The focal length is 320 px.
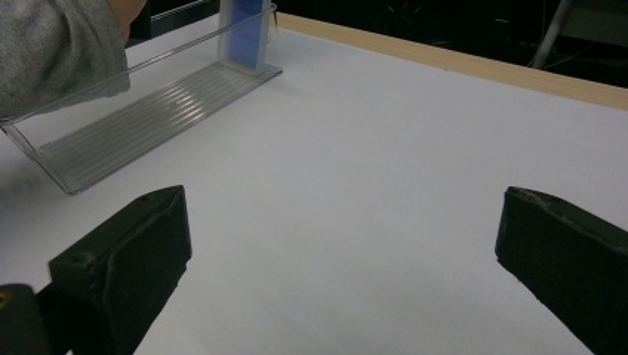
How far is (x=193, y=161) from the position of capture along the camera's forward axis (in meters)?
0.28

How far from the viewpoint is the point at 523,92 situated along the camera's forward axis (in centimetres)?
31.6

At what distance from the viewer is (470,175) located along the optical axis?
242 mm

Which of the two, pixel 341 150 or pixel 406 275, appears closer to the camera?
pixel 406 275

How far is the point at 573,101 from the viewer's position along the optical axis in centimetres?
29.9

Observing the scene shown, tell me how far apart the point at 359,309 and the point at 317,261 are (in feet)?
0.13

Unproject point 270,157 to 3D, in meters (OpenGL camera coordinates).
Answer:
(-0.036, 0.016, -0.273)

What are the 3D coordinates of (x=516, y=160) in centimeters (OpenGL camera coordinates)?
(15.8, 1.3, -25.0)

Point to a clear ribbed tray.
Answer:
[148,117]

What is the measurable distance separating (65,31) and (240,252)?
200mm

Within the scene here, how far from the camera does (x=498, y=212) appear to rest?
21.6cm

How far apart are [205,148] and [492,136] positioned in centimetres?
24.9

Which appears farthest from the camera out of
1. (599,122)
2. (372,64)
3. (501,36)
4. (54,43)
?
(501,36)

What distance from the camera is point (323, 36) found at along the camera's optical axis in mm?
490

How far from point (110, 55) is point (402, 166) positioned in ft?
0.80

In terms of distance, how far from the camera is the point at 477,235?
0.671ft

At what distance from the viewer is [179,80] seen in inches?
14.88

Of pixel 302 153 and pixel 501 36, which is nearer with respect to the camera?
pixel 302 153
